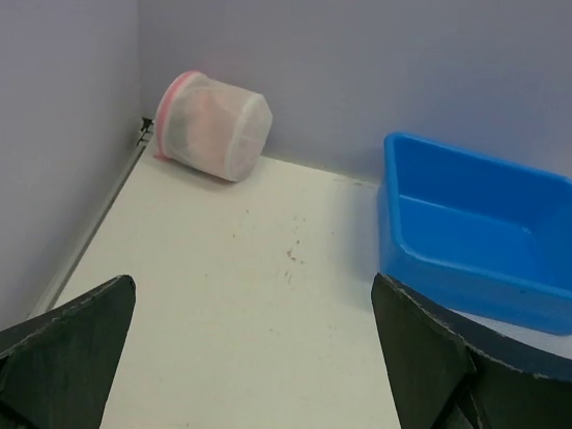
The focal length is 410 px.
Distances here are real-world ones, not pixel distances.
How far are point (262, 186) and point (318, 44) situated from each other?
0.265 m

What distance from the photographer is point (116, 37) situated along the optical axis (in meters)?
0.603

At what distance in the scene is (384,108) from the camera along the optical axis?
0.748 metres

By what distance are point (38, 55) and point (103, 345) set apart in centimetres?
43.0

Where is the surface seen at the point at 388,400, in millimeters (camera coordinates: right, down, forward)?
(134, 244, 529)

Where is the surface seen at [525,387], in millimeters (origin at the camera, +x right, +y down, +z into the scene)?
(37, 26, 61)

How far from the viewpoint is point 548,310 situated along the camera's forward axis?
0.608 m

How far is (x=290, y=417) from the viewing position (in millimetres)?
485

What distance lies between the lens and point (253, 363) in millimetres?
521

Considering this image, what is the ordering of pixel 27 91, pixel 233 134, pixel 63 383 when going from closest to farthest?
pixel 63 383 → pixel 27 91 → pixel 233 134

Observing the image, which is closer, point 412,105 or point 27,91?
point 27,91

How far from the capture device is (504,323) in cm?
64.6

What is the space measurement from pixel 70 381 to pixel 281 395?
0.446 meters

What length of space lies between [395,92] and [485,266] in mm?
354

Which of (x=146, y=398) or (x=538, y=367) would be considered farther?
(x=146, y=398)

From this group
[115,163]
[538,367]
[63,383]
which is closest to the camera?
[538,367]

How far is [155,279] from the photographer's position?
0.574 meters

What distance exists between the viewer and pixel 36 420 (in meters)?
0.083

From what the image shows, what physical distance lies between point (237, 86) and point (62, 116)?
33.0cm

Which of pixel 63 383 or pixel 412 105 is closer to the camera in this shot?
pixel 63 383

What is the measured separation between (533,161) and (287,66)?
0.514 meters

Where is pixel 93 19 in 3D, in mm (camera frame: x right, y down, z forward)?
(-252, -256, 520)

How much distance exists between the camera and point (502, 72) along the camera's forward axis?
0.676 m
